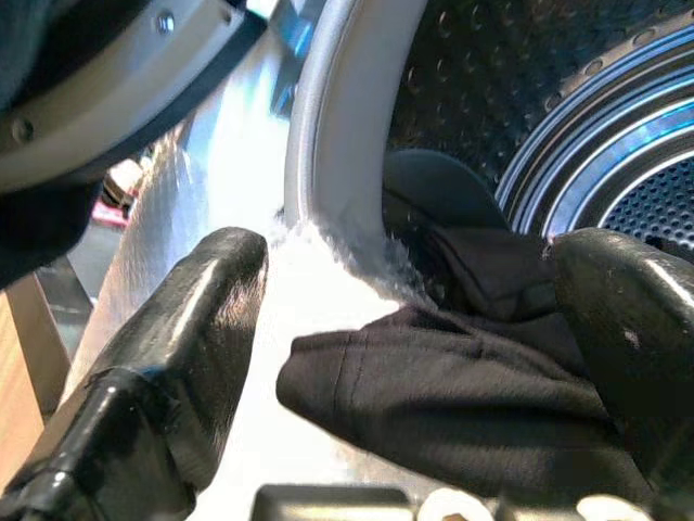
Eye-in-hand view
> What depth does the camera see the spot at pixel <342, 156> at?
23.8 centimetres
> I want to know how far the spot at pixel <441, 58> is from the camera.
44.0 centimetres
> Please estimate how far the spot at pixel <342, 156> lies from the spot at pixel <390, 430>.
16.3 centimetres
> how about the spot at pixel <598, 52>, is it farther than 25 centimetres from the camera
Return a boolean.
True
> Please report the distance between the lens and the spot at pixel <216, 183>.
23.2 centimetres
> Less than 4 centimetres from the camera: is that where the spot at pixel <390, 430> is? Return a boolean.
False
